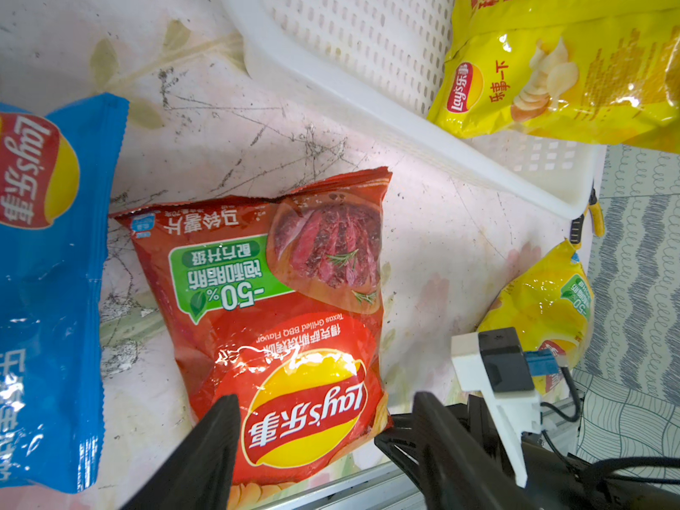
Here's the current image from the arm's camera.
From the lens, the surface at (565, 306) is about 38 cm away.
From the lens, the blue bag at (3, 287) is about 10 cm away.
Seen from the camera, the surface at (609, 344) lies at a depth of 60 cm.
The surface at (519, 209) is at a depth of 42 cm.
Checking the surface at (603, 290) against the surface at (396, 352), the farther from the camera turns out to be the surface at (603, 290).
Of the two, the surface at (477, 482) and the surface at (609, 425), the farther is the surface at (609, 425).
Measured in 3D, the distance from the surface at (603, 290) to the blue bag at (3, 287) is 85 cm.
